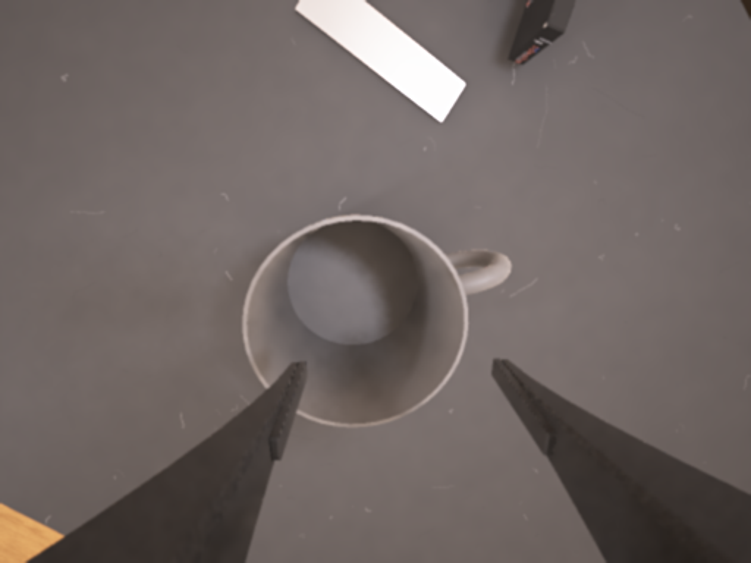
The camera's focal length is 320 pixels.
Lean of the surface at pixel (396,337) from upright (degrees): 5
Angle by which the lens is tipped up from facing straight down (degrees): 15
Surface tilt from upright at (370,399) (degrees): 2
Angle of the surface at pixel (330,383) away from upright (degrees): 2
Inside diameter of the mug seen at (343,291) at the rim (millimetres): 92
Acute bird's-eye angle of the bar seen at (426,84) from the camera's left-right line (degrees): 33
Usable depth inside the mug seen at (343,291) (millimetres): 77
